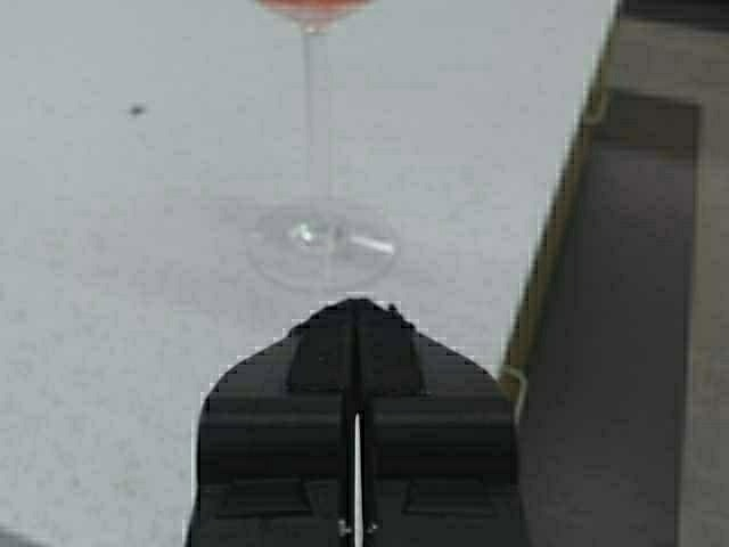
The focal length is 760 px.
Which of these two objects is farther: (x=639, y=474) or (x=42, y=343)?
(x=639, y=474)

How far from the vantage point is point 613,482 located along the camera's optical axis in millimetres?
1236

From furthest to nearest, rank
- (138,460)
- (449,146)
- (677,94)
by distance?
(677,94), (449,146), (138,460)

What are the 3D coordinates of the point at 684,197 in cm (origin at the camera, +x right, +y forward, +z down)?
(79.7, 188.4, -25.0)

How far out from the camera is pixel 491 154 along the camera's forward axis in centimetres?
39.9

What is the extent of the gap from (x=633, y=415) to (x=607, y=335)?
0.677 feet

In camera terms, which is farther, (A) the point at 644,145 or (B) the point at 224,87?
(A) the point at 644,145

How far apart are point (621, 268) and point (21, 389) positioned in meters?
1.562

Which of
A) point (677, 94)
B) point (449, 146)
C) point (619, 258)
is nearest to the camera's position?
point (449, 146)

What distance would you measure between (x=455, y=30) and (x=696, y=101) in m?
2.035

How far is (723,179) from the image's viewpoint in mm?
1953

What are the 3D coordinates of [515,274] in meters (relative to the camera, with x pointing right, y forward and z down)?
(0.064, 0.321, -0.010)

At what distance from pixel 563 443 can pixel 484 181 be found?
3.311ft

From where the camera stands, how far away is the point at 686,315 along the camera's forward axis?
1550mm

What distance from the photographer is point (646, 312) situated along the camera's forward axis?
1.557 metres

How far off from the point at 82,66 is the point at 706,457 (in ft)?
3.844

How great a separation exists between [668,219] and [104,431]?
1776 millimetres

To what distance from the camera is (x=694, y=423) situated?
1.330 m

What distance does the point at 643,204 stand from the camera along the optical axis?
1861mm

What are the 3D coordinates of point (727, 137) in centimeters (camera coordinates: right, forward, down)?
(102.0, 212.2, -45.2)

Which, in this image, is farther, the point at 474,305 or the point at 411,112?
the point at 411,112

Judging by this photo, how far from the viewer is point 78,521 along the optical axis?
22.9cm

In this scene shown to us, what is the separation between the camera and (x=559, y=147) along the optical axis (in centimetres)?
41.2
